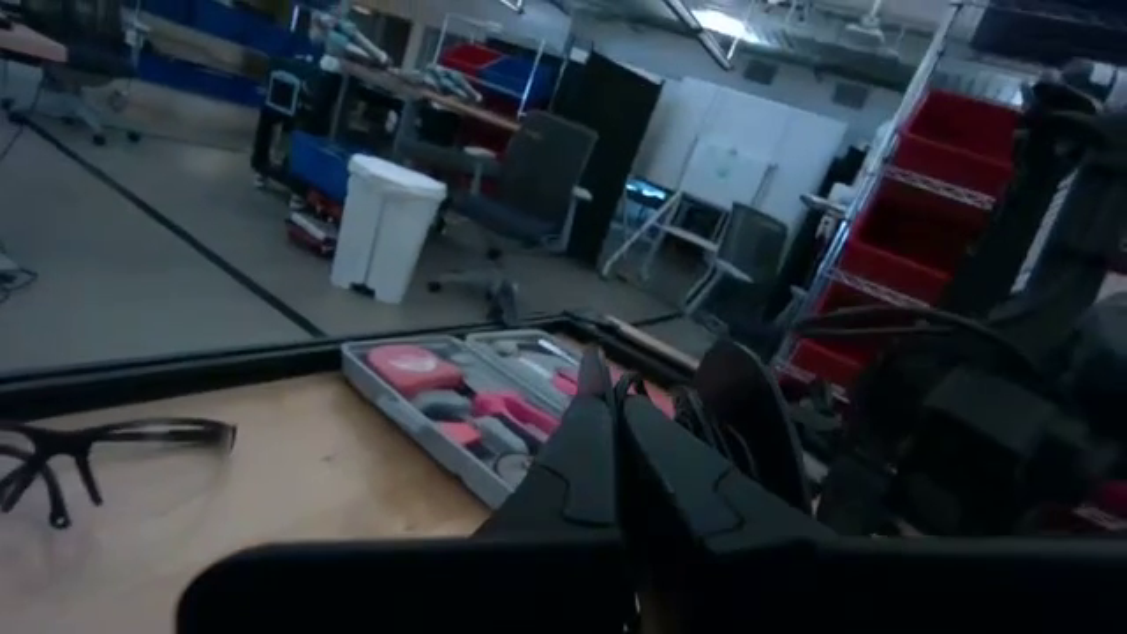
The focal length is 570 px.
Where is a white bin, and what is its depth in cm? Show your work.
Location: (393, 201)
Opposite edges: (344, 217), (423, 244)
Span in pixels = √((423 - 344)² + (244 - 217)²) = 83 px
True span ≈ 37.4 cm
Depth = focal length × true span / span in pixels = 570 × 37.4 / 83 = 256.8 cm
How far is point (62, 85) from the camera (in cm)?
347.5
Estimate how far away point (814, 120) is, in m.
4.063
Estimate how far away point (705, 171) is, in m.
4.430
